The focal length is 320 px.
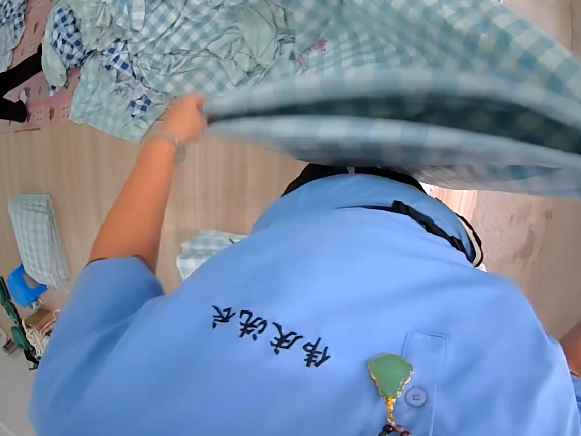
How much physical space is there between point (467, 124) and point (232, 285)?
0.48m

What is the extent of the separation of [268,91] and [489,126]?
0.36 m

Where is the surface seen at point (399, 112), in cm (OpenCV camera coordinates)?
(20.0, -19.7, 54.0)

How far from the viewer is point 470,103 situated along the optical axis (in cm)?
42.4

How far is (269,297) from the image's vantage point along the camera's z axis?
0.17 meters

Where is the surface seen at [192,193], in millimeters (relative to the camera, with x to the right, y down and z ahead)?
(-466, -111, 1447)

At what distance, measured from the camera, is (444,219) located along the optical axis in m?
0.36

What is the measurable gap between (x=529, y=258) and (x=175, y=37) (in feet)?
7.21

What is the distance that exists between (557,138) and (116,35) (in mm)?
1567

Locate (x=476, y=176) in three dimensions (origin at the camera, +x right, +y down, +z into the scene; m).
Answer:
(0.410, -0.092, 0.613)

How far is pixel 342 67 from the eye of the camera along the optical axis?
84.1cm

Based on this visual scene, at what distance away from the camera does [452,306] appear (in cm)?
18.5

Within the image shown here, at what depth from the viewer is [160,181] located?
391 millimetres

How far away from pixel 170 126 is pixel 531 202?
1.81 m

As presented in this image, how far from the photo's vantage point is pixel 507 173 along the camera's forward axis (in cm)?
52.0

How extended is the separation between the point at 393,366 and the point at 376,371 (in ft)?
0.04

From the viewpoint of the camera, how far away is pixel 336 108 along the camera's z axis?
0.57 metres

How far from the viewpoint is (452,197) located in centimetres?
123.2
